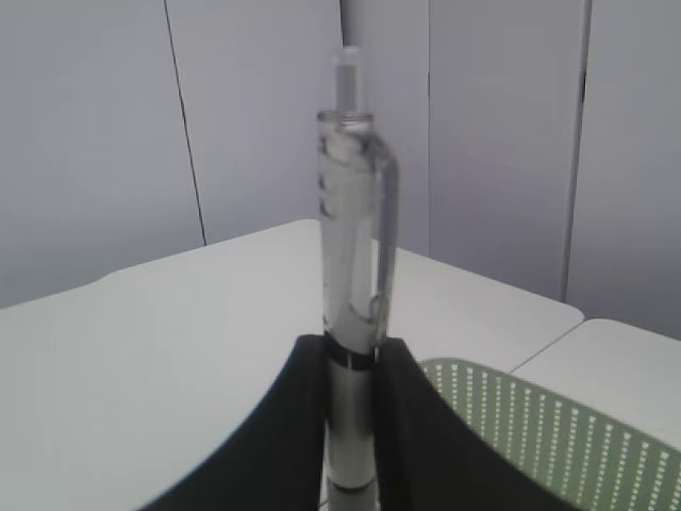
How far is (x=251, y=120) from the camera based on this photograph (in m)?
1.08

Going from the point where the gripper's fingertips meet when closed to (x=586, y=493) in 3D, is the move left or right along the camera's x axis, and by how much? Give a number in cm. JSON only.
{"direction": "right", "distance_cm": 16.6}

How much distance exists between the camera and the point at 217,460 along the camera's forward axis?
73mm

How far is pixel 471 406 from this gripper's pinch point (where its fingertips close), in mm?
327

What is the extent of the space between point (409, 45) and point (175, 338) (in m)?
0.74

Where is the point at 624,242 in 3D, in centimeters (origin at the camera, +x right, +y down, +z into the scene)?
(41.3, 0.6, 77.0)

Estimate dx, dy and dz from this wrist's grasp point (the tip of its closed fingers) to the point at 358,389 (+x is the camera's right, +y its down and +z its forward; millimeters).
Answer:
(1, -1, -13)

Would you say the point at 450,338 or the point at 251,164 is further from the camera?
the point at 251,164

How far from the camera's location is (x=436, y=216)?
3.732 feet

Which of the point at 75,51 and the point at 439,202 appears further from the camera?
the point at 439,202

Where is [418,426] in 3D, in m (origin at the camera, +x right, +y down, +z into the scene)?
(0.012, 0.029, 0.082)

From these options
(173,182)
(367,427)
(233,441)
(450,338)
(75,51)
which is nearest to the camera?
(233,441)

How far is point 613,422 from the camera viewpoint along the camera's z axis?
0.34 metres

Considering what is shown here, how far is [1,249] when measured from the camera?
876 millimetres

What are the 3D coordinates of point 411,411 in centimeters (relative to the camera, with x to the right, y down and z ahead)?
(1.2, 2.8, 8.6)

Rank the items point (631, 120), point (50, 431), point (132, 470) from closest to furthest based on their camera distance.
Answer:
point (132, 470) < point (50, 431) < point (631, 120)

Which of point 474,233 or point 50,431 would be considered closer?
point 50,431

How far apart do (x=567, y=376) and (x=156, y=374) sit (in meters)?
0.44

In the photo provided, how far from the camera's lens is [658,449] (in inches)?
12.55

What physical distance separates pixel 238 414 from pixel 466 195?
0.68 m

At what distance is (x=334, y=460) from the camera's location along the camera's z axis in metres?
0.11

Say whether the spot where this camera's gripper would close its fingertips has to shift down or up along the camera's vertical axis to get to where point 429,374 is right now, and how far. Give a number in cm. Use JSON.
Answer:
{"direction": "down", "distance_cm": 7.6}

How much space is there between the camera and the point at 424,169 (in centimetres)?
112.7

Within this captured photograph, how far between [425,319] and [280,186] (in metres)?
0.60

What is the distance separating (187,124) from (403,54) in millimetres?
456

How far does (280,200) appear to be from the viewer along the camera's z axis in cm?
117.4

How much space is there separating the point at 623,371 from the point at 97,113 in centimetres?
87.0
